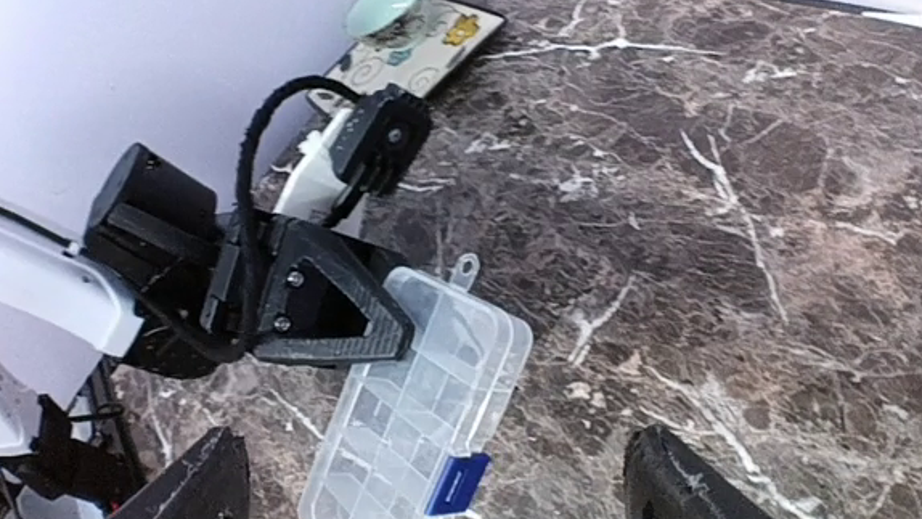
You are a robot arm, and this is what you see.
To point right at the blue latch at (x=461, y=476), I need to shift 0.9 centimetres to the right and 7.7 centimetres down.
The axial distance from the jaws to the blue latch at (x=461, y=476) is 4.8 centimetres.
